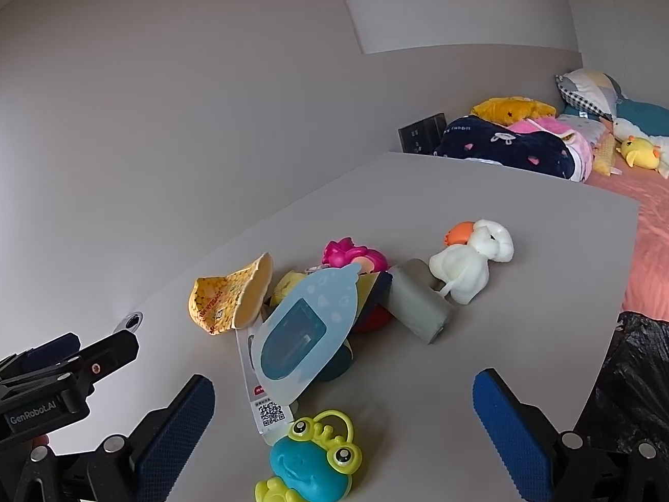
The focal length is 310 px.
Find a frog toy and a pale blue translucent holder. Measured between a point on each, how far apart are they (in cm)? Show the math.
Frog toy: at (311, 469), depth ~ 14.9 cm
Pale blue translucent holder: at (306, 336), depth ~ 20.2 cm
Gap in the image plane ~ 6.7 cm
Depth gap = 20.2 - 14.9 = 5.3 cm
Distance = sqrt(gap in the image plane**2 + depth gap**2) = sqrt(6.7**2 + 5.3**2) = 8.5 cm
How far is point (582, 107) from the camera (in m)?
1.12
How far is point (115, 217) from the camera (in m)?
0.34
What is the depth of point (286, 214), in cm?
49.4
